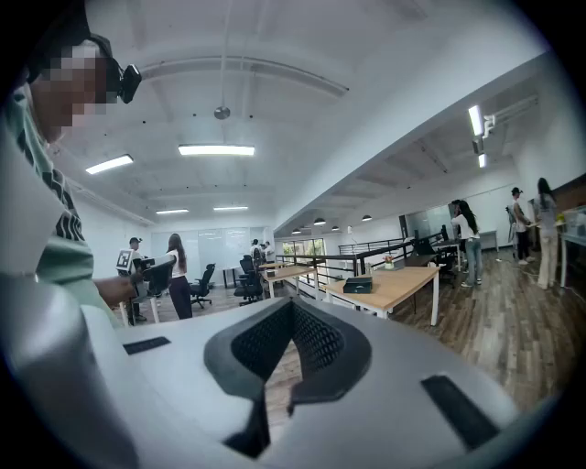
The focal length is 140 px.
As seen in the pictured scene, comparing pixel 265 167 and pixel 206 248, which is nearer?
pixel 265 167

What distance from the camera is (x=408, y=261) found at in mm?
1914

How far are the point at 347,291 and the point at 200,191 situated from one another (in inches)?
220.91

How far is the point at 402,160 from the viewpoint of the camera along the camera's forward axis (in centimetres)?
363.4

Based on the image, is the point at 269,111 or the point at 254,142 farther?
the point at 254,142

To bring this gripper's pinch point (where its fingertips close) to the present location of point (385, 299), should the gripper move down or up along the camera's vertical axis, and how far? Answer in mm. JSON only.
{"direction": "down", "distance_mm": 439}

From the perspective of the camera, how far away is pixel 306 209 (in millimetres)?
3424

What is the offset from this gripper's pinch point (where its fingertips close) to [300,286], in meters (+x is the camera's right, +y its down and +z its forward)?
(0.203, 1.460, 3.611)

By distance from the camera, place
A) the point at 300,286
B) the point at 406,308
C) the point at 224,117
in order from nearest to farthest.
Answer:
the point at 224,117 → the point at 406,308 → the point at 300,286

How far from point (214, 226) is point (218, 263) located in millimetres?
1530

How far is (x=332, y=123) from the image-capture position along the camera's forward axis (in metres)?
1.91

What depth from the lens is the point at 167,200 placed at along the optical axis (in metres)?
4.53

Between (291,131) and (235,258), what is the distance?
4956 millimetres

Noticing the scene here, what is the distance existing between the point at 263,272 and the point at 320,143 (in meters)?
2.81

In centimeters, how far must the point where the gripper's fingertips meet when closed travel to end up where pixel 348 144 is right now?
224.2

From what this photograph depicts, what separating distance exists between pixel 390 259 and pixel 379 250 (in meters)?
0.49

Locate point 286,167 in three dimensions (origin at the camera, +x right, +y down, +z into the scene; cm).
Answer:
(-23.6, -201.8, 403.9)

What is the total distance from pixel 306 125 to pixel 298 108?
1.626ft

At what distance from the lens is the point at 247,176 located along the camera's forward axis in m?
4.29

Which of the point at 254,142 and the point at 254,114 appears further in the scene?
the point at 254,142

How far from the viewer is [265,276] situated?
243.6 cm

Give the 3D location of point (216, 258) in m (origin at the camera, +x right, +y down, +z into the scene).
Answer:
(-3.166, 1.087, 5.188)

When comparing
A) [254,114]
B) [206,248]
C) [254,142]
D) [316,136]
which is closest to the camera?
[254,114]

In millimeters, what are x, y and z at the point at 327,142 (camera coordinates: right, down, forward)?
(597, -1599, 2170)

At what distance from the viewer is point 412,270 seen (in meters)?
1.35

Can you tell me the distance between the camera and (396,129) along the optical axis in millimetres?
1020

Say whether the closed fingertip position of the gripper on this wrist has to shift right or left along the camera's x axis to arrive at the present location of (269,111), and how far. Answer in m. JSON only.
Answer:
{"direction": "left", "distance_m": 0.432}
